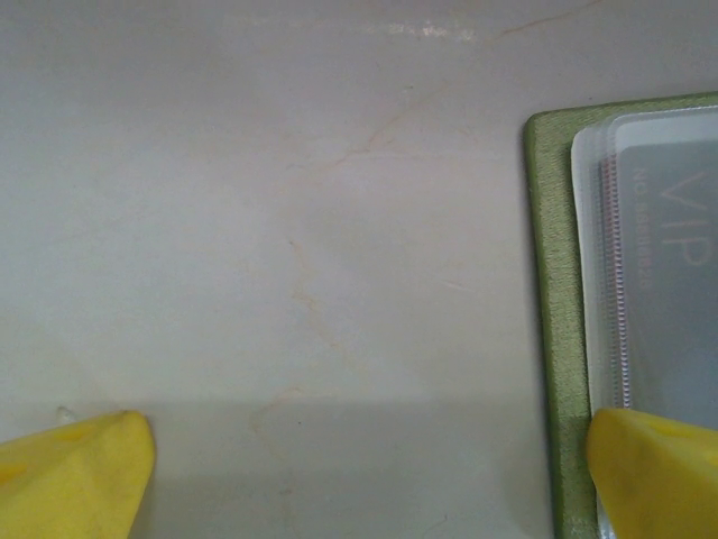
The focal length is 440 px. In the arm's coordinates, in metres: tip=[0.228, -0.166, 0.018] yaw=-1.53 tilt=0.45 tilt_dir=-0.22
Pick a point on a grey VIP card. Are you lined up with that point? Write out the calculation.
Grey VIP card: at (666, 182)
Spot straight below the gripper: (364, 425)
Error right in the image ≈ 0.065 m
Error up in the image ≈ 0.052 m
Image right, in the arm's axes = (cos(yaw), sin(yaw)) = (cos(-1.53), sin(-1.53)) = (0.041, -0.999)
Image up, in the arm's axes = (-sin(yaw), cos(yaw)) = (0.999, 0.041)
Move = error right × image right + error up × image up = 0.065 × (0.041, -0.999) + 0.052 × (0.999, 0.041) = (0.055, -0.063) m
Goal = tip + move = (0.228, -0.166) + (0.055, -0.063) = (0.283, -0.229) m
Distance to move = √(0.055² + (-0.063)²) = 0.084 m
Lined up (within 0.02 m)? 0.084 ≥ 0.02, so no
